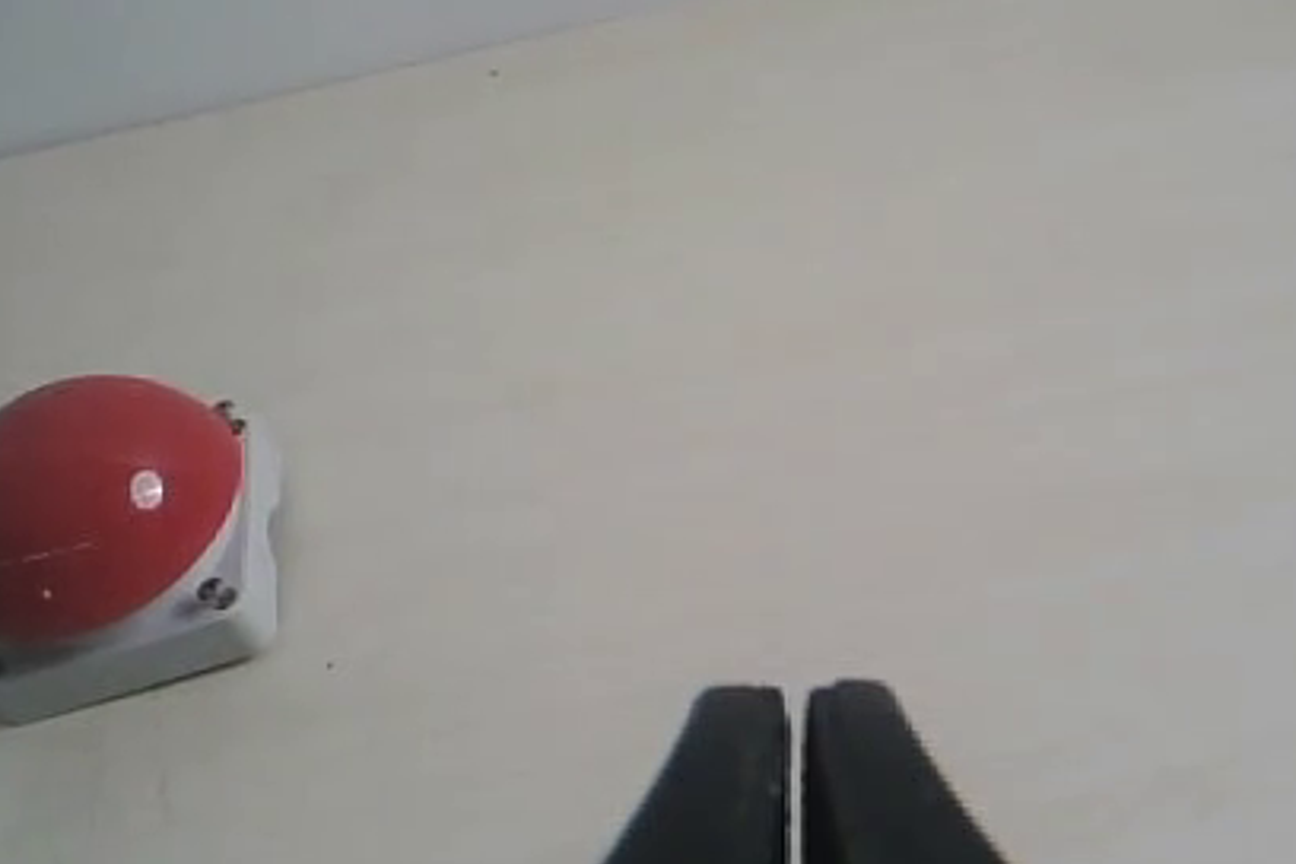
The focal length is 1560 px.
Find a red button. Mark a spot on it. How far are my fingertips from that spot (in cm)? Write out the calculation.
Where the fingertips would meet: at (800, 803), depth ≈ 12.0 cm
Red button: at (90, 490), depth ≈ 43.8 cm
Ahead = object depth - fingertip depth = 43.8 - 12.0 = 31.8 cm
Right of the fingertips ≈ -19.3 cm
Down from the fingertips ≈ 0.2 cm
Distance = √(ahead² + right² + down²) = √(31.8² + (-19.3)² + 0.2²) = 37.2 cm
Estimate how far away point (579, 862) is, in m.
0.403
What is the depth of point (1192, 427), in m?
0.473
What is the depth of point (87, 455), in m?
0.442
